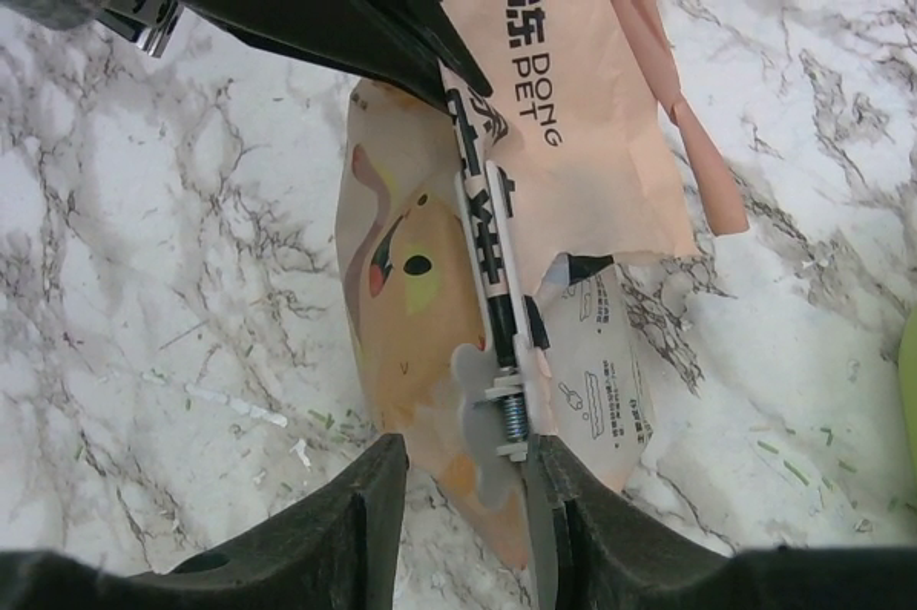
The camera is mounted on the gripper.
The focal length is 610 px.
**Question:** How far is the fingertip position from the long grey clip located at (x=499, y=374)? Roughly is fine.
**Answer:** 3 cm.

